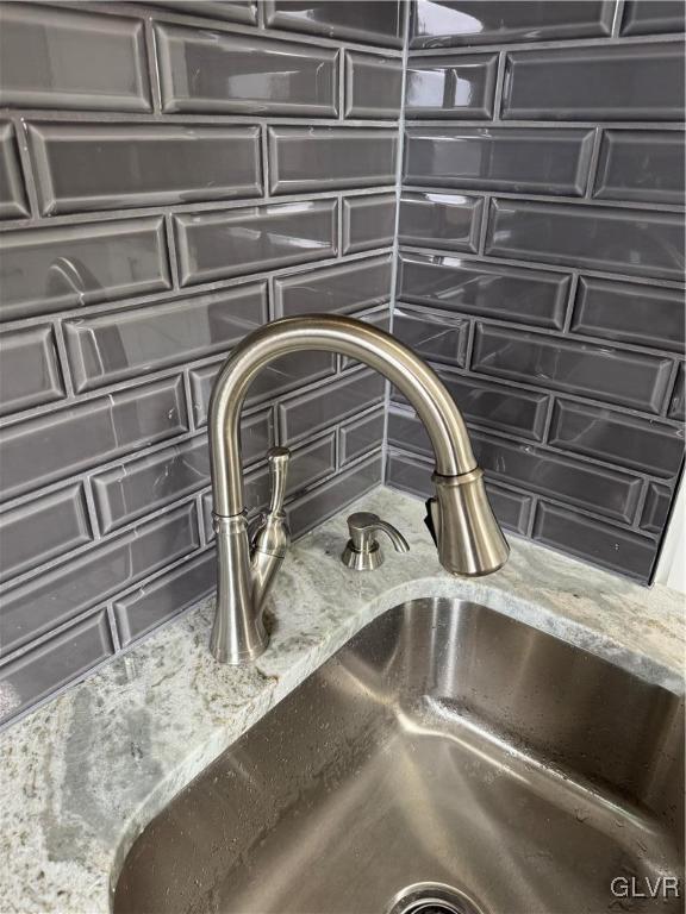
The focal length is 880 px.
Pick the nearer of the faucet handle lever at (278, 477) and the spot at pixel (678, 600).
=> The faucet handle lever at (278, 477).
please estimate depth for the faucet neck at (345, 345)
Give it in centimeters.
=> 69.8cm.
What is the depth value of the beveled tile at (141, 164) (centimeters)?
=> 72.3cm.
